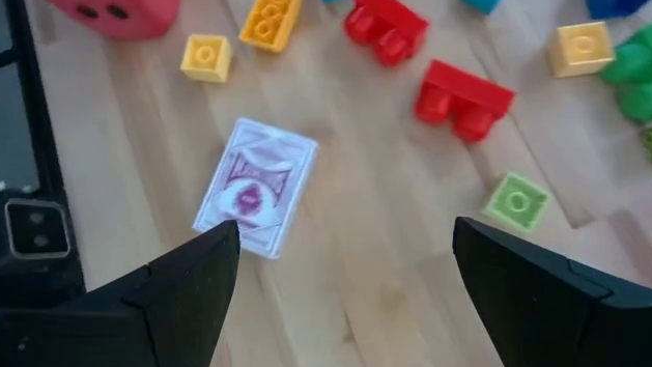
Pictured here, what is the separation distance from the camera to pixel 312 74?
0.936 ft

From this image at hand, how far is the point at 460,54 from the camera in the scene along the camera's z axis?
278 mm

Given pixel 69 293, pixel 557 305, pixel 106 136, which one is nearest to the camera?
pixel 557 305

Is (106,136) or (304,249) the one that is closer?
(304,249)

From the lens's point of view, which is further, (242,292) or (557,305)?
(242,292)

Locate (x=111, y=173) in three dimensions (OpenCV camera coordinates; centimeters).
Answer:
(-18.1, -0.8, 28.2)

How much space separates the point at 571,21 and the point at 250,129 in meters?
0.277

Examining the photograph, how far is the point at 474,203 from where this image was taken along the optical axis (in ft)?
0.835

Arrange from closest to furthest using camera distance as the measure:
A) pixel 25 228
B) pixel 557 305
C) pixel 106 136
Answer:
pixel 557 305, pixel 25 228, pixel 106 136

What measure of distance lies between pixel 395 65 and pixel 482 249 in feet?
0.724

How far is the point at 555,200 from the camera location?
25.0 centimetres

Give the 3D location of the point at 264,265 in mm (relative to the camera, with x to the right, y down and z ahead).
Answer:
(-47, 63, 258)

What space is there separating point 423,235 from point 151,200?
0.218m

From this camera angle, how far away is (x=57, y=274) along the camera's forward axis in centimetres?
26.1

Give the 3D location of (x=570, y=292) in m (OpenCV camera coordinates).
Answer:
(0.046, 0.021, 0.064)

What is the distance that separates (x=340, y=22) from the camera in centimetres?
29.3

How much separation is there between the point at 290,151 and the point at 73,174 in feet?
0.633

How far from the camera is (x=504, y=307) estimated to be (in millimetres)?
83

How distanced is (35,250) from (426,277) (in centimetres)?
27.8

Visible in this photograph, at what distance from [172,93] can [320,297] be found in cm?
21.2

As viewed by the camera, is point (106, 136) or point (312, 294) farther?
point (106, 136)

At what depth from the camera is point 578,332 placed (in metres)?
0.063

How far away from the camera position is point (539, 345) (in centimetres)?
7.3
